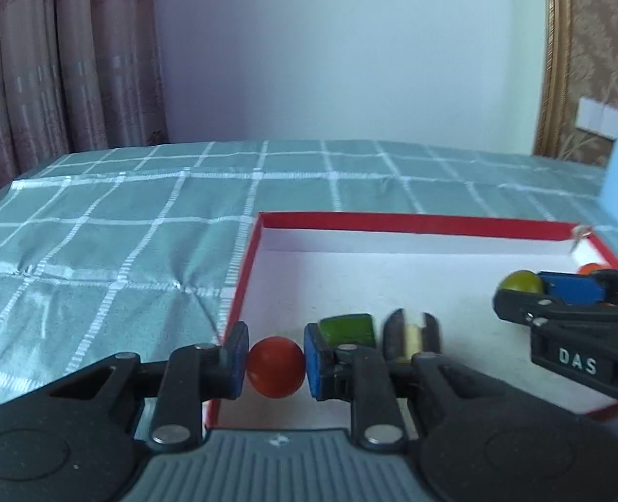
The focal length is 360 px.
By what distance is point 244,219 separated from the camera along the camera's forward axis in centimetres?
34.1

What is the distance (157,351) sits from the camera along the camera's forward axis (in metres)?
0.199

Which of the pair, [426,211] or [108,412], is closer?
[108,412]

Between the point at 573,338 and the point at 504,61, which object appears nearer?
the point at 573,338

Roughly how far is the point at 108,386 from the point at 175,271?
20.2cm

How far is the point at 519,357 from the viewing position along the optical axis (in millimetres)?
202

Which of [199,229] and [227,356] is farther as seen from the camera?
[199,229]

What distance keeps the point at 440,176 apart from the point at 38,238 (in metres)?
0.491

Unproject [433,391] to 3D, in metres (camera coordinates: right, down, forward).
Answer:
(0.030, 0.033, 0.077)

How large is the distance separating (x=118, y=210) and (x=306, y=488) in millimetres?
373

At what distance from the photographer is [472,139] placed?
0.987 metres

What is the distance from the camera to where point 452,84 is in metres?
0.920

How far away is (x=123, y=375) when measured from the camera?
0.260 ft

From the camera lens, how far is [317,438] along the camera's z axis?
61 millimetres

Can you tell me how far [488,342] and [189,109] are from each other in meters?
1.195

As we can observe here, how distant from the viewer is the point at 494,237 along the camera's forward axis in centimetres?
29.1

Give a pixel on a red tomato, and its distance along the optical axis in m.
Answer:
[275, 367], 0.130 m

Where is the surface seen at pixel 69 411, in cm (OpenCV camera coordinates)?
(-4.8, 3.4, 5.7)
